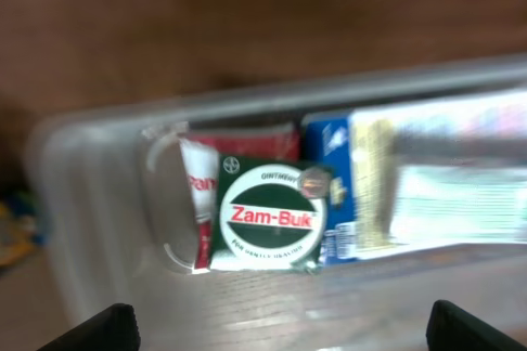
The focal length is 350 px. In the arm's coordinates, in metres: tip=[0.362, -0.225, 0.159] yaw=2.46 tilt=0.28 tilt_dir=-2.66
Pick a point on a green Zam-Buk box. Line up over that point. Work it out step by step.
Green Zam-Buk box: pixel (272, 194)
Going straight down, the gripper lands at: (252, 224)
Error right in the image ≈ 0.011 m
Error up in the image ≈ 0.017 m
Image right, in the arm's axes = (cos(yaw), sin(yaw)) = (cos(2.46), sin(2.46)) = (-0.777, 0.630)
Image up, in the arm's axes = (-sin(yaw), cos(yaw)) = (-0.630, -0.777)
Move = error right · image right + error up · image up = 0.011 · (-0.777, 0.630) + 0.017 · (-0.630, -0.777) = (-0.019, -0.006) m
Goal = tip + move = (0.362, -0.225) + (-0.019, -0.006) = (0.343, -0.231) m
Length of the move = √((-0.019)² + (-0.006)²) = 0.01992 m
Lined up to begin with (within 0.02 m)? 0.01992 < 0.02, so yes
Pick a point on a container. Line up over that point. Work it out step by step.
Container: pixel (239, 328)
Going straight down, the gripper lands at: (252, 224)
Error right in the image ≈ -0.006 m
Error up in the image ≈ -0.107 m
Image right, in the arm's axes = (cos(yaw), sin(yaw)) = (cos(2.46), sin(2.46)) = (-0.777, 0.630)
Image up, in the arm's axes = (-sin(yaw), cos(yaw)) = (-0.630, -0.777)
Move = error right · image right + error up · image up = -0.006 · (-0.777, 0.630) + (-0.107) · (-0.630, -0.777) = (0.072, 0.079) m
Goal = tip + move = (0.362, -0.225) + (0.072, 0.079) = (0.434, -0.146) m
Length of the move = √(0.072² + 0.079²) = 0.107 m
Lined up to begin with (within 0.02 m)? 0.107 ≥ 0.02, so no
